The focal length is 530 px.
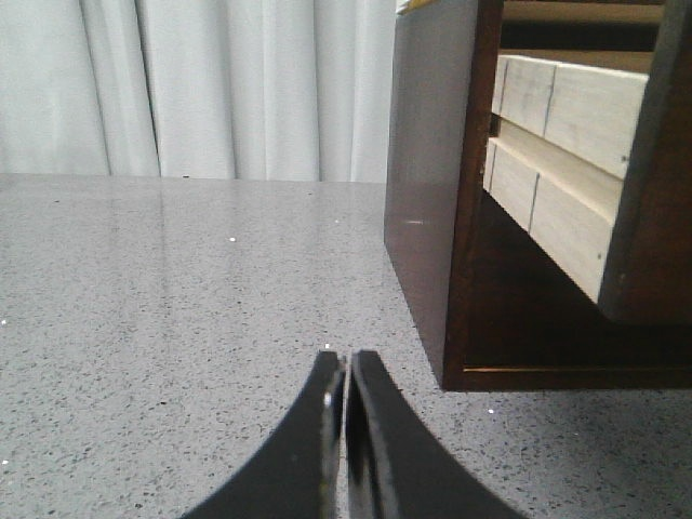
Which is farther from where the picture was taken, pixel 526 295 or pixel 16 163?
pixel 16 163

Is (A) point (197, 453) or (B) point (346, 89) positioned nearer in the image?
(A) point (197, 453)

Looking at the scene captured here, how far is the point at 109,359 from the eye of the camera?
1.046 ft

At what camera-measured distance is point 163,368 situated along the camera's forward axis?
0.311m

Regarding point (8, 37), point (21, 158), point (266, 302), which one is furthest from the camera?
point (21, 158)

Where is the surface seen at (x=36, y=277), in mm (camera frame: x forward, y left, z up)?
(432, 251, -34)

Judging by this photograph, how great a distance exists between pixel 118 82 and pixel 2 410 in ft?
1.857

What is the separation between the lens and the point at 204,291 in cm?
41.2

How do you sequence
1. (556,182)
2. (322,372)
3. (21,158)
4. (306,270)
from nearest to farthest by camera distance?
1. (322,372)
2. (556,182)
3. (306,270)
4. (21,158)

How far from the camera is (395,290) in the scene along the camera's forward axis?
0.422 meters

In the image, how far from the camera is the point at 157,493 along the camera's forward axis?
0.732ft

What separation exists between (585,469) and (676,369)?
99 millimetres

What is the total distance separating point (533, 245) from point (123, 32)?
645 millimetres

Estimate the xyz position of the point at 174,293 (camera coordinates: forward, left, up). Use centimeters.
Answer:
(40.7, 13.2, -4.4)

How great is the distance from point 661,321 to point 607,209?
0.032m

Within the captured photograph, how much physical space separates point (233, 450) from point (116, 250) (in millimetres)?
307

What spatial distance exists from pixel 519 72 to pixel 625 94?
85 mm

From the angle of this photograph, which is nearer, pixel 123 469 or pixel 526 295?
pixel 123 469

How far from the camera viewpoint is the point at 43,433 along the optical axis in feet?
0.843

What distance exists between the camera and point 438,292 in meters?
0.297

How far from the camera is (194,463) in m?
0.240

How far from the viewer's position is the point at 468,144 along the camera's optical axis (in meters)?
0.250

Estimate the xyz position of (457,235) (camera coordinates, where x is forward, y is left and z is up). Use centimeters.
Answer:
(26.4, -5.5, 0.0)
